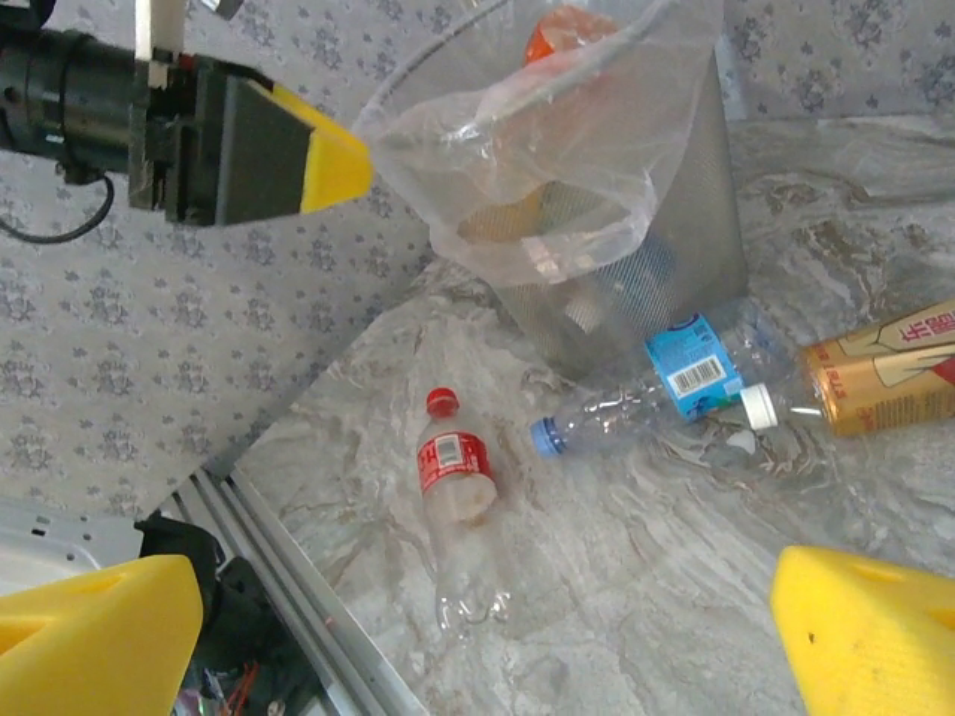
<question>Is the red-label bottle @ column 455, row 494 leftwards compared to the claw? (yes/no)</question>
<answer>yes</answer>
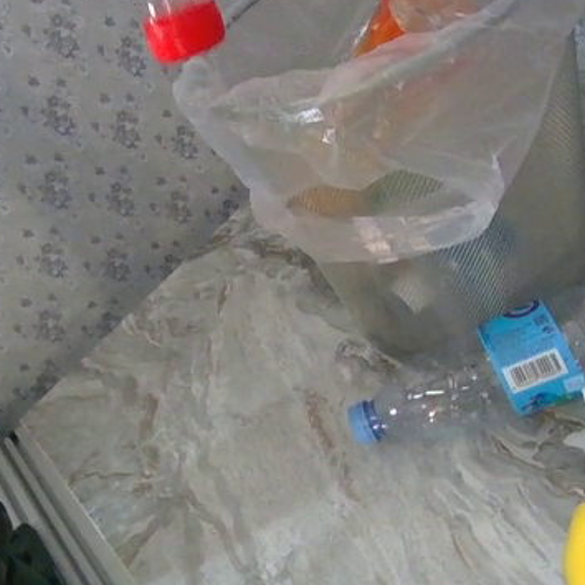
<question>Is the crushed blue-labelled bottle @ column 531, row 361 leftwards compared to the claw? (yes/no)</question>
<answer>no</answer>
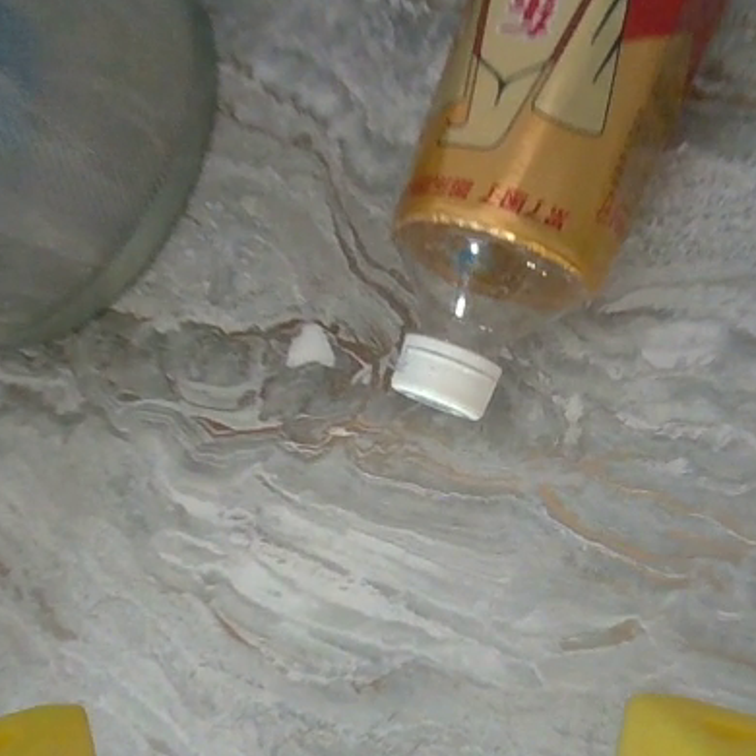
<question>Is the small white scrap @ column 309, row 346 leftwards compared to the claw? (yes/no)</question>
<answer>yes</answer>
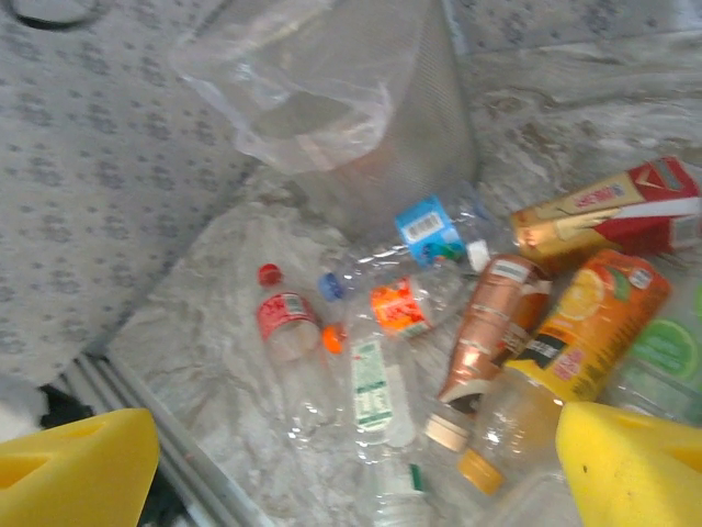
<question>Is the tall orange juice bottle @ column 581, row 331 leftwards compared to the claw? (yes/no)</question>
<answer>no</answer>
